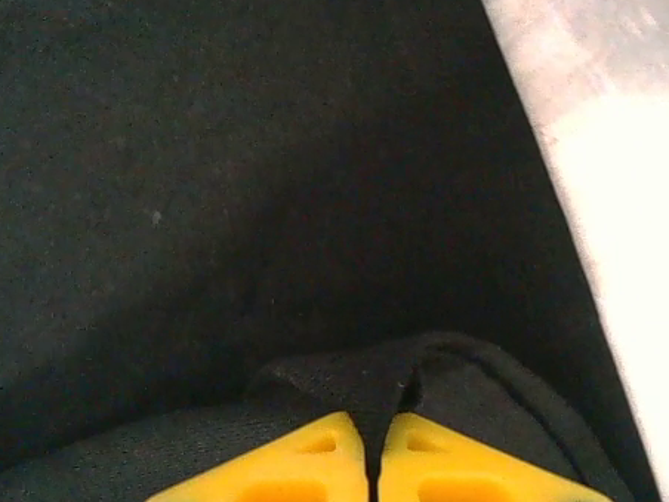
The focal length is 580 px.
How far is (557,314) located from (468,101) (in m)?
0.057

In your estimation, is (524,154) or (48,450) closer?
(524,154)

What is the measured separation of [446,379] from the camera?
0.129 m

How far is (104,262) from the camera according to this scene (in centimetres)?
18.0

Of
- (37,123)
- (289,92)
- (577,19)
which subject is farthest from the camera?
(37,123)

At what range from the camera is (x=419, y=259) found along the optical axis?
0.151m

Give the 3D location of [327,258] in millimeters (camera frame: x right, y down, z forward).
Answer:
(-2, 2, 159)

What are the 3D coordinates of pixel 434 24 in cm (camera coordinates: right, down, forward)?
(2.4, -5.4, 13.5)

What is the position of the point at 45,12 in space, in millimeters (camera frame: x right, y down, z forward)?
(-84, -69, 169)

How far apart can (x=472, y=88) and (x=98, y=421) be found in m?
0.154

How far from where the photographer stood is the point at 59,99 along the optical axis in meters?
0.175

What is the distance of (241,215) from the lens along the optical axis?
164 mm

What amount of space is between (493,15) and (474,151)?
3.2cm

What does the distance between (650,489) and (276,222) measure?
4.66 inches

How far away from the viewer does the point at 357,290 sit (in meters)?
0.158

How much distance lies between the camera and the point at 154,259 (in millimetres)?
174

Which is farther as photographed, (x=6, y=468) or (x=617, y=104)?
(x=6, y=468)

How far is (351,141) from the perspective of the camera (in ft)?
0.491

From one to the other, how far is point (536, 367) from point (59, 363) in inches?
5.78

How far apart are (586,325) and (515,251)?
2.5 cm

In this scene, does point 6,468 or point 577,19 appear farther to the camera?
point 6,468

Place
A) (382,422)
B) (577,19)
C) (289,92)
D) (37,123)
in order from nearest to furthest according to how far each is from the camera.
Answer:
(382,422) < (577,19) < (289,92) < (37,123)

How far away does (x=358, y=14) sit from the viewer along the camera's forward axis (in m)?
0.140
